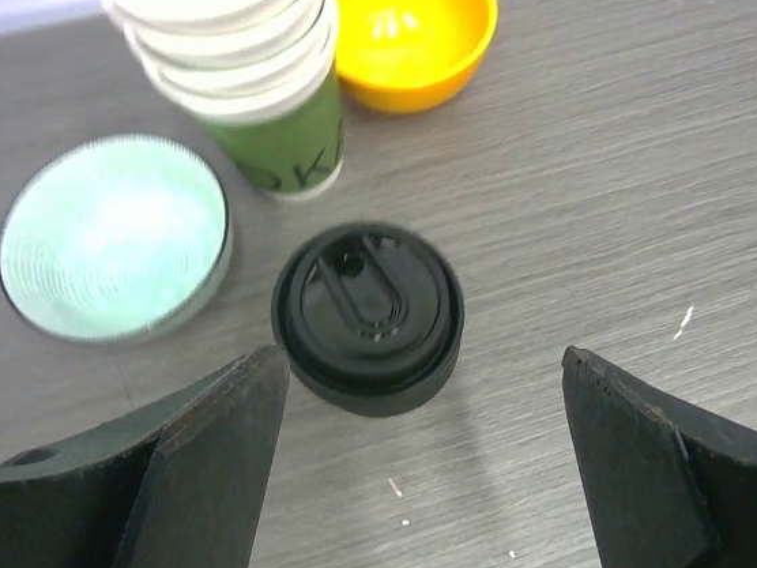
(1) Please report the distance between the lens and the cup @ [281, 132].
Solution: 25.1 centimetres
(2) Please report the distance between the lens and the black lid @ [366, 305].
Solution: 23.9 centimetres
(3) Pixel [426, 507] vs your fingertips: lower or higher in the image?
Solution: lower
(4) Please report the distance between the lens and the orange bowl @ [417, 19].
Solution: 34.6 centimetres
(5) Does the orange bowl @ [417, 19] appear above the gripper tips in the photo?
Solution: yes
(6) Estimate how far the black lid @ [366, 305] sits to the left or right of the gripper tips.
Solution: left: 2.7 centimetres
